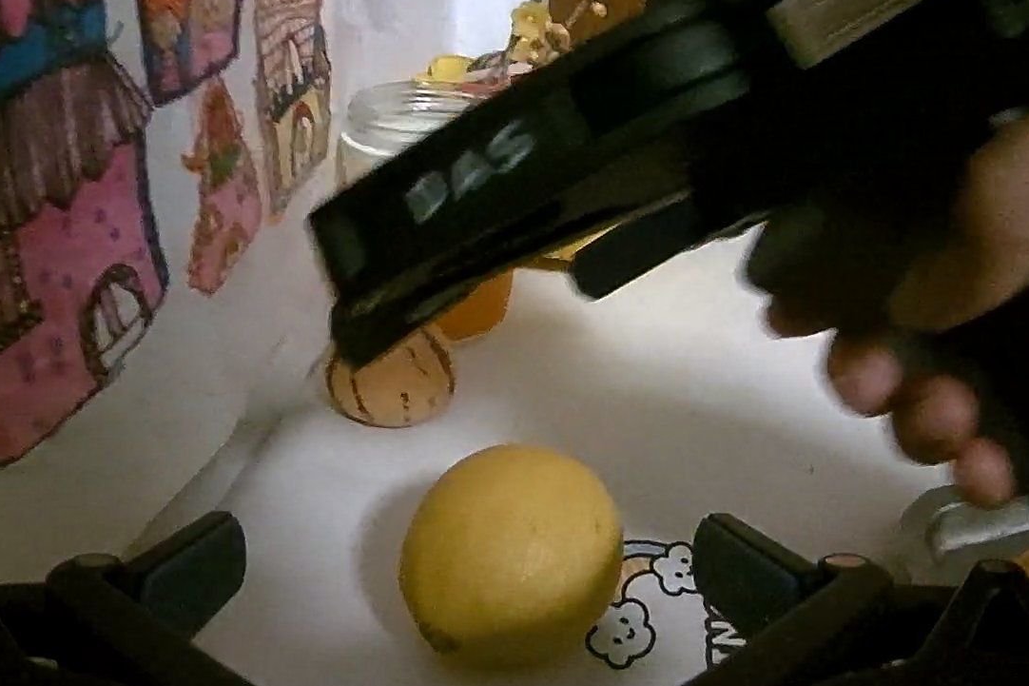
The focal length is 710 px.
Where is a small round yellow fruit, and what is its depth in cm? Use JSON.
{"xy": [512, 544], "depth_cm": 15.9}
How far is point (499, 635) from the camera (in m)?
0.15
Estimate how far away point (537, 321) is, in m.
0.35
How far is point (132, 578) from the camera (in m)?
0.10
